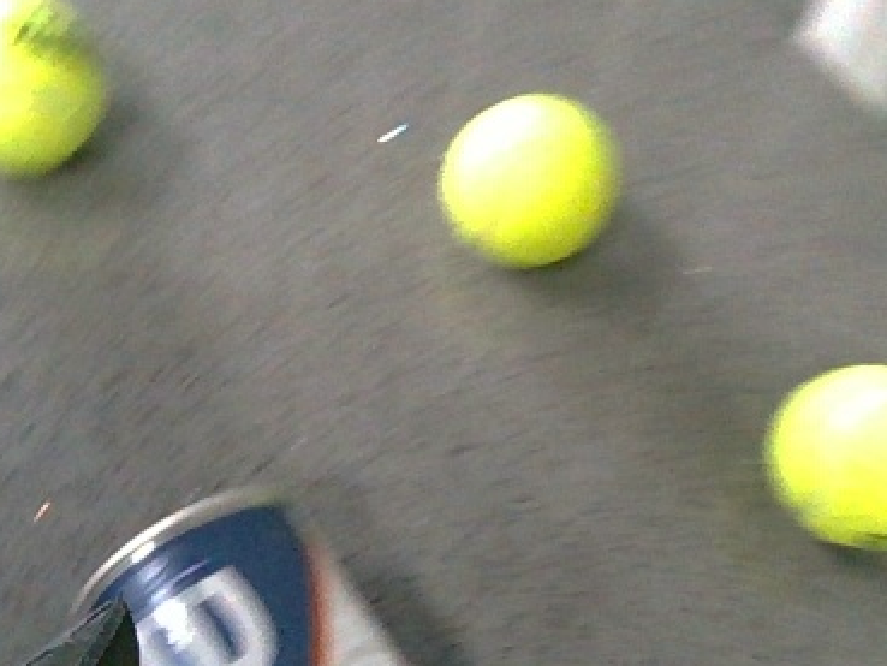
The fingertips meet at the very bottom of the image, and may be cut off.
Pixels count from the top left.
The lateral offset of the ball seen at x=532, y=169 from the gripper fingertips is 2.4 cm right.
Along the tool axis, the ball seen at x=532, y=169 sits beyond the tool tip by 29.1 cm.
